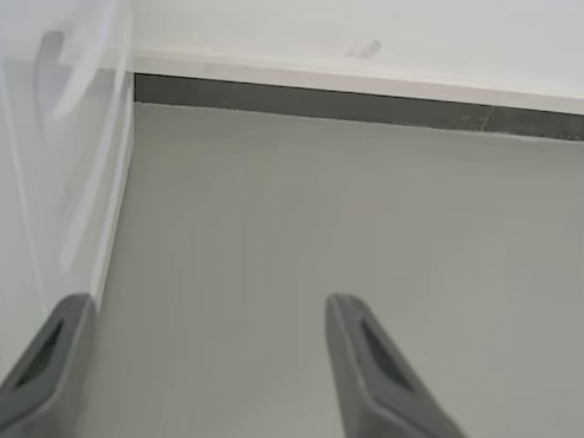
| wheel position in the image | No wheel in this image. |
